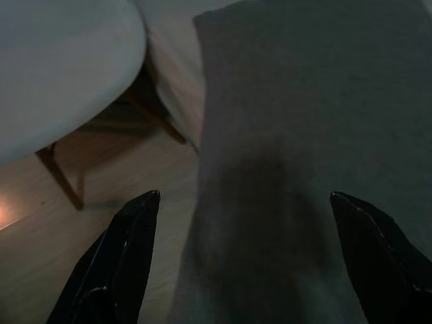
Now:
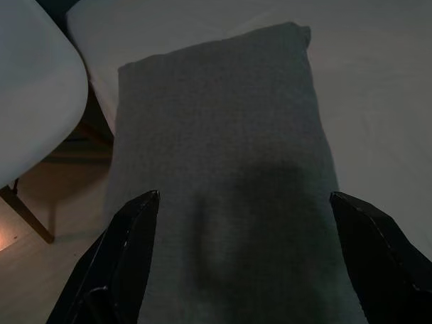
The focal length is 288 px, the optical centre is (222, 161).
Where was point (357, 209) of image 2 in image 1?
on the gripper
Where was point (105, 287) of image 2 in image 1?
on the gripper
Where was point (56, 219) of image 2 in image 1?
[85, 187]
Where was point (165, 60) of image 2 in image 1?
[255, 6]
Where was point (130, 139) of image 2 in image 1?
[221, 89]
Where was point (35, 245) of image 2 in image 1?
[63, 211]
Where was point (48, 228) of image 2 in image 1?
[78, 194]
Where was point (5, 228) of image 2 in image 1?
[34, 191]
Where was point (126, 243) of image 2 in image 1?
on the gripper
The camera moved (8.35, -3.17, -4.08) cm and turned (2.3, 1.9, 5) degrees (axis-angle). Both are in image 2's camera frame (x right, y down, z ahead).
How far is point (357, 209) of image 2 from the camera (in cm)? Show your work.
In image 1: it moves with the camera, so can't triangulate
Estimated depth ≈ 9.3 cm
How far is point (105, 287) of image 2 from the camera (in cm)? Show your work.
In image 1: it moves with the camera, so can't triangulate
Estimated depth ≈ 6.6 cm
